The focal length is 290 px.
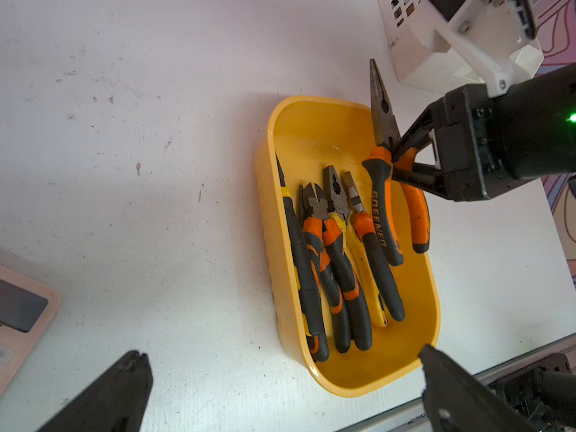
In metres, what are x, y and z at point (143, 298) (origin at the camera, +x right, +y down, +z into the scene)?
(-0.115, 0.060, 0.226)

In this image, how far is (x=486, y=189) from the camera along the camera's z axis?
180 millimetres

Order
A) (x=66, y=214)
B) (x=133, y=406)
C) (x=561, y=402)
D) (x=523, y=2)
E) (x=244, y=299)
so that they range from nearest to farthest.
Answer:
1. (x=133, y=406)
2. (x=523, y=2)
3. (x=66, y=214)
4. (x=244, y=299)
5. (x=561, y=402)

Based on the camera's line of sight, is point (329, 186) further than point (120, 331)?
Yes

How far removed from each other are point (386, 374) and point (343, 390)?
49 mm

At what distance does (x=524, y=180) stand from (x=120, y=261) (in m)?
0.296

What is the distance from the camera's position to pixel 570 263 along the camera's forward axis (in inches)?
24.86

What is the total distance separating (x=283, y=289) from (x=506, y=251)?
439 mm

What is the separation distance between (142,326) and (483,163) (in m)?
0.264

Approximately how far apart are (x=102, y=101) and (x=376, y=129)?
24.4 centimetres

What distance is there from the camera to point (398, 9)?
45.4 centimetres

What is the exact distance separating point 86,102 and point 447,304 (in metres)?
0.460

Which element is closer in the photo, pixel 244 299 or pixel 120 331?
pixel 120 331

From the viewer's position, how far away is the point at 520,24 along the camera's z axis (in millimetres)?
184

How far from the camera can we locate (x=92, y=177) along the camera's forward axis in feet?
0.744

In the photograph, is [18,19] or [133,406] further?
[18,19]

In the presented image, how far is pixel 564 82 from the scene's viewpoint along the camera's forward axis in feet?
0.518

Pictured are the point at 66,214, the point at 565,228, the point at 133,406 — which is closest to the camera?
the point at 133,406

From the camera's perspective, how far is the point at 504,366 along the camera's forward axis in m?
0.420

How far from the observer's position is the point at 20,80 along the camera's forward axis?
0.712ft

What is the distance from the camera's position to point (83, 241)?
21.5cm

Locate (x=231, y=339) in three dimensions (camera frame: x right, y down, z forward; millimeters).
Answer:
(-50, 100, 251)

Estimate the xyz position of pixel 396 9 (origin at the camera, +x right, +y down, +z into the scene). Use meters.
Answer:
(0.175, -0.314, 0.457)
